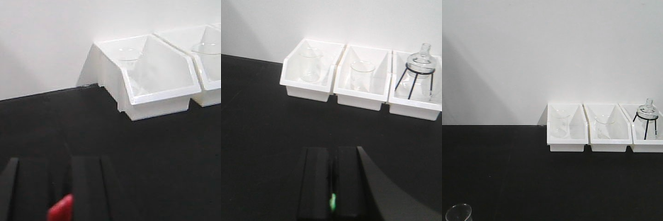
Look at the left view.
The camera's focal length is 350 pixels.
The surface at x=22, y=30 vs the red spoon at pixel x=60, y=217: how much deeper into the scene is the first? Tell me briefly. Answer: Roughly 698 mm farther from the camera.
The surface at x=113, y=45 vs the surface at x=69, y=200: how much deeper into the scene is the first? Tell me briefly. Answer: Roughly 784 mm farther from the camera.
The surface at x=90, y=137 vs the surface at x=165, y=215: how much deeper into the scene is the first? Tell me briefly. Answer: Roughly 170 mm farther from the camera.
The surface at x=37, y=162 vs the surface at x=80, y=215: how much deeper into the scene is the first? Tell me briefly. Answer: Roughly 21 mm farther from the camera.
